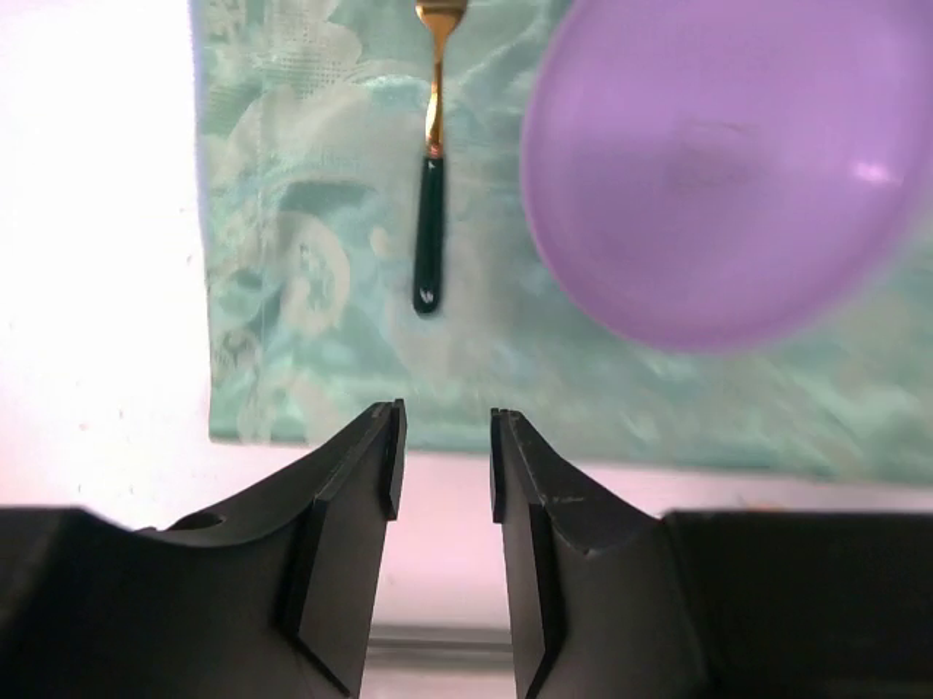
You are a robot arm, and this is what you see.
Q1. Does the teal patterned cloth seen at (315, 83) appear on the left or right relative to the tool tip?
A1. Hmm, left.

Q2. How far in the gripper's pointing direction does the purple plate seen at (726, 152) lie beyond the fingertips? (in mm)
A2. Around 177 millimetres to go.

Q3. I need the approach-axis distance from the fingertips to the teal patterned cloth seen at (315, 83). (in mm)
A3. 182 millimetres in the pointing direction.

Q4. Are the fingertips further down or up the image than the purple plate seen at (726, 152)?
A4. In the image, the fingertips appear further down.

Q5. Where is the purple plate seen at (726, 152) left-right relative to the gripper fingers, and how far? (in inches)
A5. Close to 5.3 inches right.

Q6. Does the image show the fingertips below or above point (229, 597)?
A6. In the image, the fingertips are above point (229, 597).

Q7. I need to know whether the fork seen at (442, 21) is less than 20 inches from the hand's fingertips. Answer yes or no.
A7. Yes.

